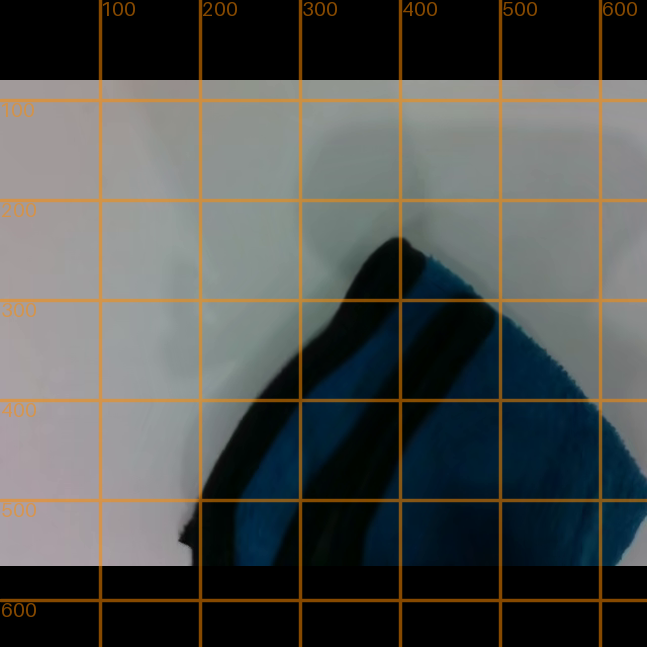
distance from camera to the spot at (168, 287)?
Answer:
Approx. 15.7 cm.
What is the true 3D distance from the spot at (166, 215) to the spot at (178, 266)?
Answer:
Approx. 1.3 cm.
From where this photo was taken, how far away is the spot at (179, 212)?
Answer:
Approx. 15.3 cm.
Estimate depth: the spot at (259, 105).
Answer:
Approx. 15.5 cm.
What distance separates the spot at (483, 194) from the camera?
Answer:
Approx. 17.7 cm.
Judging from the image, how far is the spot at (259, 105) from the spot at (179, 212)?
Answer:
Approx. 3.4 cm.
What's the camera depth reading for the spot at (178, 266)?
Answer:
Approx. 15.6 cm.
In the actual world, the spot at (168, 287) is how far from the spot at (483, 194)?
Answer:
Approx. 9.2 cm.
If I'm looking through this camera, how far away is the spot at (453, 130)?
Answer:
Approx. 17.2 cm.
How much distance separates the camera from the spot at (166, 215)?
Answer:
Approx. 15.2 cm.
